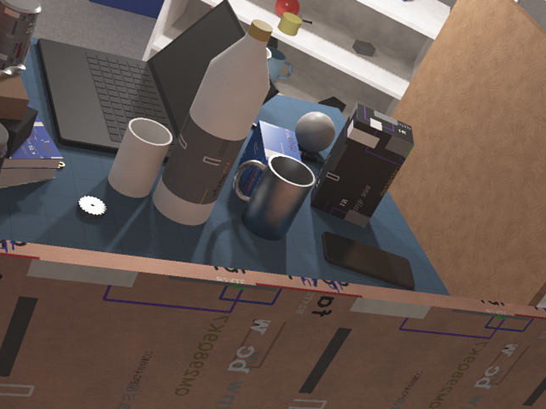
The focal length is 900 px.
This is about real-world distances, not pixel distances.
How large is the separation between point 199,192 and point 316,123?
1.285 ft

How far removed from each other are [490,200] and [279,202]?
47.0cm

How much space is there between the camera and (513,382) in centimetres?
107.7

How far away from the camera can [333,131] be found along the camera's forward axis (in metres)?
1.61

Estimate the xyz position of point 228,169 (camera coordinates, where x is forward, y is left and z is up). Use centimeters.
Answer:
(127.2, 6.3, 4.9)

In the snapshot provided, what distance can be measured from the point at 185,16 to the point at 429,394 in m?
2.01

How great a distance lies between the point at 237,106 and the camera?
47.04 inches

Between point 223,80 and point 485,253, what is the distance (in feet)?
2.14

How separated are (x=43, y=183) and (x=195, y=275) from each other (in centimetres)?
50.2

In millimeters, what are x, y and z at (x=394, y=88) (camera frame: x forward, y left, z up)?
(2520, -342, 327)

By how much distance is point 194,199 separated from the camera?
1.28m

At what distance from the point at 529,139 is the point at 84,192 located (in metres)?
0.76

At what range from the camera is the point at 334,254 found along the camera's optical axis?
1.39m

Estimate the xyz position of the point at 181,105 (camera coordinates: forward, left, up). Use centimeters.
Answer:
(150.0, 15.3, 16.6)

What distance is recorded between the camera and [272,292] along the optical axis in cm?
85.3

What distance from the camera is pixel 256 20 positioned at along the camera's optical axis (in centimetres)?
117.9

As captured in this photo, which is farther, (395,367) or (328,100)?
(328,100)

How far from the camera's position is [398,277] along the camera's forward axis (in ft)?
4.63

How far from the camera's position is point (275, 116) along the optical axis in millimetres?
1697
